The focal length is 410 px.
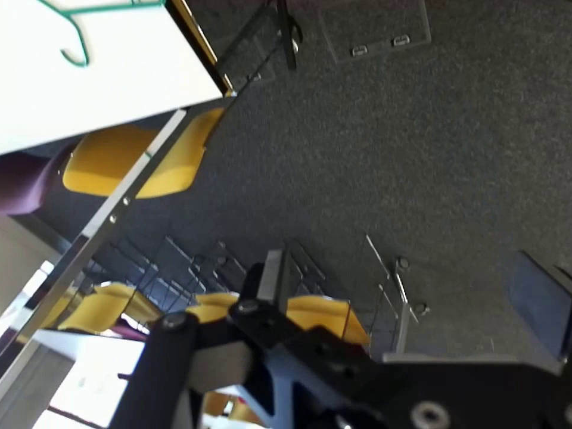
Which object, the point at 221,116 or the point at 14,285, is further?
the point at 14,285

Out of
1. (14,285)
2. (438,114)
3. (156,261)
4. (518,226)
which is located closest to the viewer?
(438,114)

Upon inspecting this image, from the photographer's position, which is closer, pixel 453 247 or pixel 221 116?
pixel 221 116

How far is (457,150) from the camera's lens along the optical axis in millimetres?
1578

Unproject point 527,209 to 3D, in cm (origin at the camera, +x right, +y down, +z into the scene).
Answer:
(103.2, -2.2, 167.4)

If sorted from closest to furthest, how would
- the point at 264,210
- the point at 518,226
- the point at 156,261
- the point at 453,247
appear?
1. the point at 518,226
2. the point at 453,247
3. the point at 264,210
4. the point at 156,261

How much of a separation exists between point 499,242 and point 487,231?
9.7cm

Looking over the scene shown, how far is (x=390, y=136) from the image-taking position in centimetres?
164.9

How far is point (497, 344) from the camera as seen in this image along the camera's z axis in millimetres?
2572

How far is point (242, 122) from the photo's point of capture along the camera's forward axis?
73.85 inches

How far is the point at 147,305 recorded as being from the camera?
2.841 m

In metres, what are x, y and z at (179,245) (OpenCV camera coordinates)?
(-0.745, 0.221, 2.951)

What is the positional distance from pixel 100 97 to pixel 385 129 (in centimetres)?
107.1

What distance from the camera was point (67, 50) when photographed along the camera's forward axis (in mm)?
842

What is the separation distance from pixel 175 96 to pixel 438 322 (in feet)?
7.635

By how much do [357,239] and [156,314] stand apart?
156.6 centimetres

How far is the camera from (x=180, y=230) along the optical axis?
2802 millimetres

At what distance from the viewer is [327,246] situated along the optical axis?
7.742ft

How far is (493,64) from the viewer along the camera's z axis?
1.289 m

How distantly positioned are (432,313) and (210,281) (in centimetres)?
164.9

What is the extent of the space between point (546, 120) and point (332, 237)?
47.96 inches

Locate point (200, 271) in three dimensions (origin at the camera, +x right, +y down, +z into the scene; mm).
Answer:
(-632, 426, 3109)
